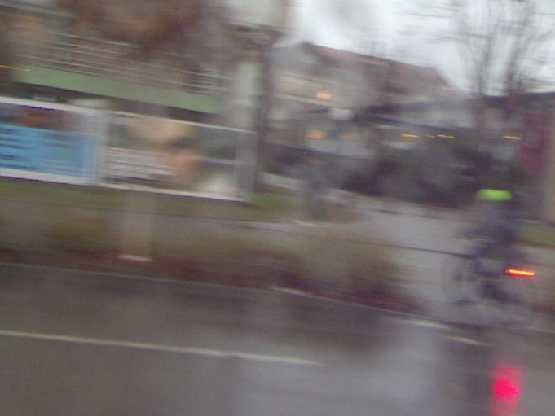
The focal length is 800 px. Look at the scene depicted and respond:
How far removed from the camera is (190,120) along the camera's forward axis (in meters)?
21.2

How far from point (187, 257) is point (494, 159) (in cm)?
3587

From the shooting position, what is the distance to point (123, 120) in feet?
65.0

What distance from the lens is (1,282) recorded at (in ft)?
33.2

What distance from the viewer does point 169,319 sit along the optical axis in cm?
1064

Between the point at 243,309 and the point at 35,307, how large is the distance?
2.54 m

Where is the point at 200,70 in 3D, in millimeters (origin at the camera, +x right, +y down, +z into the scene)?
(-978, -1773, 11116)

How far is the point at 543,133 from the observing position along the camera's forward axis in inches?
2387

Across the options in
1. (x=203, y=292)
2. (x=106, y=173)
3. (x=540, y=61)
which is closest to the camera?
(x=203, y=292)

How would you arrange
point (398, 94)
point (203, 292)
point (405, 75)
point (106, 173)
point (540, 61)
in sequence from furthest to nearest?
point (405, 75)
point (398, 94)
point (540, 61)
point (106, 173)
point (203, 292)

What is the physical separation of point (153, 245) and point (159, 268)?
104cm

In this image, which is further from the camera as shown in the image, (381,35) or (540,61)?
(381,35)

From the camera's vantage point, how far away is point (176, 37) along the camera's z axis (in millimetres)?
10309

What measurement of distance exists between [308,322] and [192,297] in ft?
4.85

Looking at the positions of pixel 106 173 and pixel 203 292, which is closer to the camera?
pixel 203 292

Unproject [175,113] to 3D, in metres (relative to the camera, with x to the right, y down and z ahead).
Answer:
(-2.47, -2.31, 21.18)

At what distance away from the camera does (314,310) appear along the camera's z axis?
1012 cm

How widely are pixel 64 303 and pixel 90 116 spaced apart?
32.4 ft

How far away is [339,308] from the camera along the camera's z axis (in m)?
10.1

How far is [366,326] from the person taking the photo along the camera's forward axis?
9.40 metres

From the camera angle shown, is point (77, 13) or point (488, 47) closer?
point (77, 13)

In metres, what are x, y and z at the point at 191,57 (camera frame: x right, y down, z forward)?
(-1.08, -1.90, 10.93)

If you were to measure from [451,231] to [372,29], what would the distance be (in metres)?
29.8
